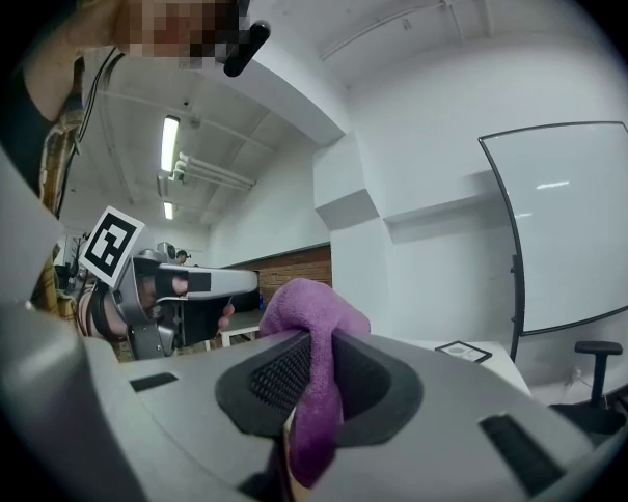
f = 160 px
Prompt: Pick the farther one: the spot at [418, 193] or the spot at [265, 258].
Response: spot at [265, 258]

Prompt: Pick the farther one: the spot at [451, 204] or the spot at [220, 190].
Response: spot at [220, 190]

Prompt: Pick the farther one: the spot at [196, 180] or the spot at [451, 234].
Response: spot at [196, 180]

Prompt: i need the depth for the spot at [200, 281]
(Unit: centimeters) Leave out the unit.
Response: 14.0

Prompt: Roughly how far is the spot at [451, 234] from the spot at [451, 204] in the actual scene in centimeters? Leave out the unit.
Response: 18.3

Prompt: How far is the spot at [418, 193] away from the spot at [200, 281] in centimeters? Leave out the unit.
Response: 101.8

